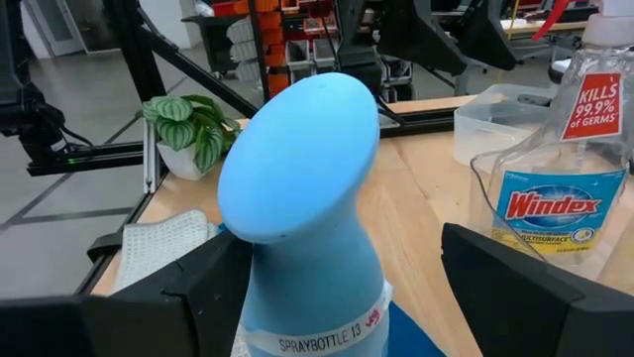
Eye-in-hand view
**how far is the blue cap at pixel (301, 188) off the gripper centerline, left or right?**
1.5cm to the left

